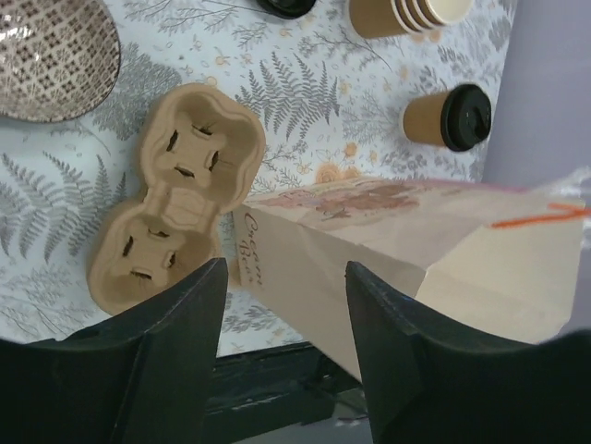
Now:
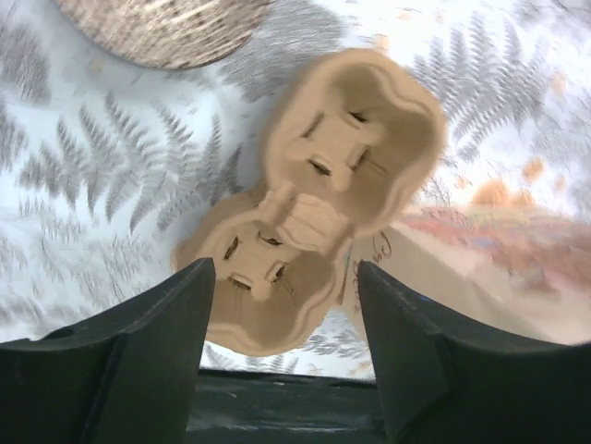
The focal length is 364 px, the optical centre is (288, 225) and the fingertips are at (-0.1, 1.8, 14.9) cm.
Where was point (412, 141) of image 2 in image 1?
[244, 140]
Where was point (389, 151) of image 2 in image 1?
[231, 150]
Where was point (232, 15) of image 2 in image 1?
[95, 79]
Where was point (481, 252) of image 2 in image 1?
[309, 208]
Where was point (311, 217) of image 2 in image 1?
[185, 203]
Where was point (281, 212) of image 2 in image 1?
[162, 204]
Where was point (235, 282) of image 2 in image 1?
[137, 274]
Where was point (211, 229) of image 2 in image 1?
[107, 230]
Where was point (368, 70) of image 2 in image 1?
[201, 96]
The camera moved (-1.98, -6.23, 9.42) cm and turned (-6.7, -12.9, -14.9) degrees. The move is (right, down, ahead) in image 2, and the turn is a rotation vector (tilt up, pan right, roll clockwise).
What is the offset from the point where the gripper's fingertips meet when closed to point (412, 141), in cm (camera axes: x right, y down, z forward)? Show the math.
In image 1: (244, 140)
Lens distortion: small
Without the rotation = (244, 140) rotated by (6.7, 12.9, 14.9) degrees = (355, 95)
Shift in x = 355 - 412 = -57 px
Pixels from centre = 355 - 288 = 67 px
Depth = (focal length * move right - pixels from centre * move ahead) / shift = (364 * (-1.98) - 67 * 9.42) / (-57) = (-720.72 - 631.14) / (-57) = -1351.86 / (-57) = 23.7 cm
Right of the camera = (x - centre x) * depth / focal length = (412 - 288) * 23.7 / 364 = 8.1 cm
Down from the camera = (y - centre y) * depth / focal length = (141 - 225) * 23.7 / 364 = -5.5 cm
From the fingertips = (right, down, depth) - fingertips = (8.1, -5.5, 23.7) - (-0.1, 1.8, 14.9) = (8.2, -7.3, 8.8) cm
Would closing now pinch that exact spot? no
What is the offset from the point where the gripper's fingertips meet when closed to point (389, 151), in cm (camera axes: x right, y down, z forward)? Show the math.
In image 1: (231, 150)
Lens distortion: small
Without the rotation = (231, 150) rotated by (6.7, 12.9, 14.9) degrees = (340, 103)
Shift in x = 340 - 389 = -49 px
Pixels from centre = 340 - 288 = 52 px
Depth = (focal length * move right - pixels from centre * move ahead) / shift = (364 * (-1.98) - 52 * 9.42) / (-49) = (-720.72 - 489.84) / (-49) = -1210.56 / (-49) = 24.7 cm
Right of the camera = (x - centre x) * depth / focal length = (389 - 288) * 24.7 / 364 = 6.9 cm
Down from the camera = (y - centre y) * depth / focal length = (151 - 225) * 24.7 / 364 = -5.0 cm
From the fingertips = (right, down, depth) - fingertips = (6.9, -5.0, 24.7) - (-0.1, 1.8, 14.9) = (7.0, -6.8, 9.8) cm
Would closing now pinch that exact spot? no
